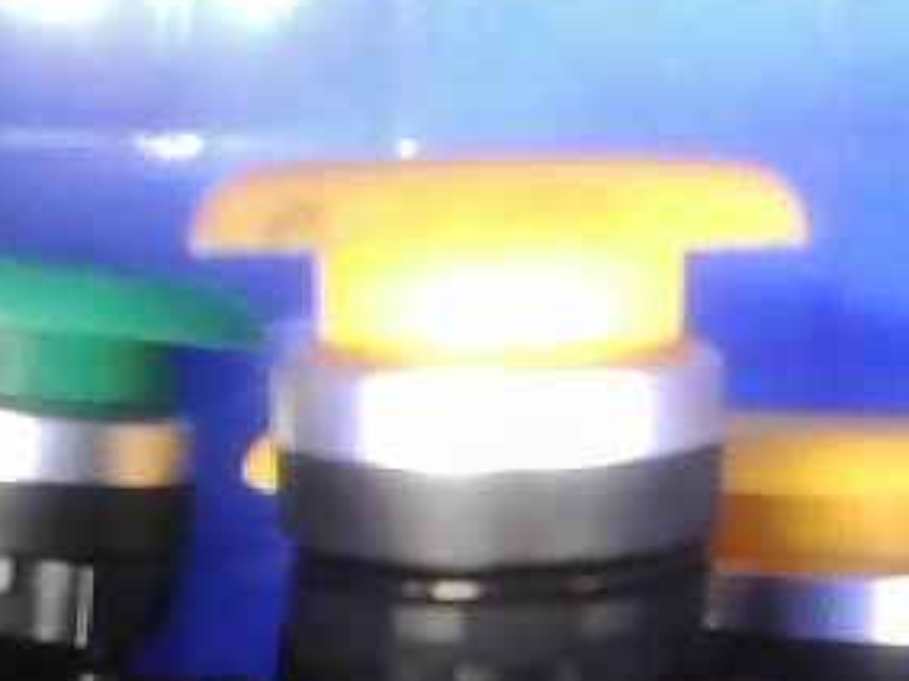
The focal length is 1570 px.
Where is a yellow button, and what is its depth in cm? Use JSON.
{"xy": [830, 493], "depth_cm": 12.6}
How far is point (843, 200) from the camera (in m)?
0.160
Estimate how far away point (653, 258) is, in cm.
9.7
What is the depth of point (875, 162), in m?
0.160
